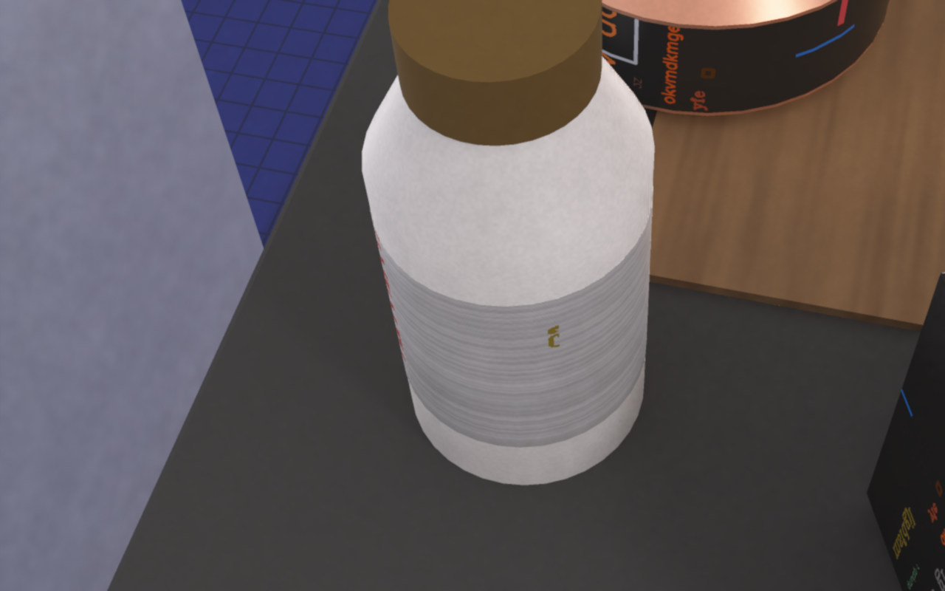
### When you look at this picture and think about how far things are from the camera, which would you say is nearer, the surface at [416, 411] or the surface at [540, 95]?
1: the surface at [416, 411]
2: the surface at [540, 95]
2

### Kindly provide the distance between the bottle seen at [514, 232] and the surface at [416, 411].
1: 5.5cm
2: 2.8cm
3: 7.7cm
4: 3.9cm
3

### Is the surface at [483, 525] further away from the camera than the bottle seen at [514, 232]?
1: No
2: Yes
2

